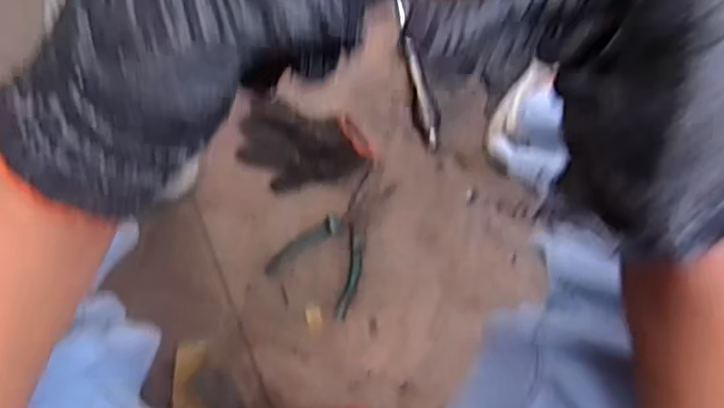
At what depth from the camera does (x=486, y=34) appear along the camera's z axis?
8.10 inches

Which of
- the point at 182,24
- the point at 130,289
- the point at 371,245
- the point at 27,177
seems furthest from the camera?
the point at 371,245

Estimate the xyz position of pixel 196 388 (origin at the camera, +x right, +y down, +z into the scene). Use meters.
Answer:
(-0.194, 0.215, 0.757)

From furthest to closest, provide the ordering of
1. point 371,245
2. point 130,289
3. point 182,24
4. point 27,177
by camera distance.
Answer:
point 371,245
point 130,289
point 27,177
point 182,24

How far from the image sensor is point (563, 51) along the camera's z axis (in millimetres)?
225

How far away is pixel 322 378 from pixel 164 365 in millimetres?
188

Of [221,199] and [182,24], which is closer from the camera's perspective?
[182,24]

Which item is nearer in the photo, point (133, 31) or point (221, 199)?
point (133, 31)

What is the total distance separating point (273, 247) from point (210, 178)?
0.110 m

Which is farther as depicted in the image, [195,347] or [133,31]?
[195,347]

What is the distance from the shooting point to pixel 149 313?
72.9 centimetres

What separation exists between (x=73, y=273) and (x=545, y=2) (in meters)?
0.184

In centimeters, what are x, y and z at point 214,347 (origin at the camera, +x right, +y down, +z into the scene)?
(-17.4, 16.9, 76.3)

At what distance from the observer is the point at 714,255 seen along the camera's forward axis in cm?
21.3

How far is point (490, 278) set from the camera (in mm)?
785

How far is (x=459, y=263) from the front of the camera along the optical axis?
2.594ft

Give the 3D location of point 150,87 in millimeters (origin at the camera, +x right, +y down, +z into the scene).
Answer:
(-57, -31, 173)

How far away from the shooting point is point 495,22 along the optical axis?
205 mm

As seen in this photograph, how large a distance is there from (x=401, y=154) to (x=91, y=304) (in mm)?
462

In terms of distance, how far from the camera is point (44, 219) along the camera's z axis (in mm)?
199

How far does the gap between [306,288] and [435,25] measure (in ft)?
1.994

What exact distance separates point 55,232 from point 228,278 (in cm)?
57.0

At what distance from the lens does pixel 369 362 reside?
80.0cm
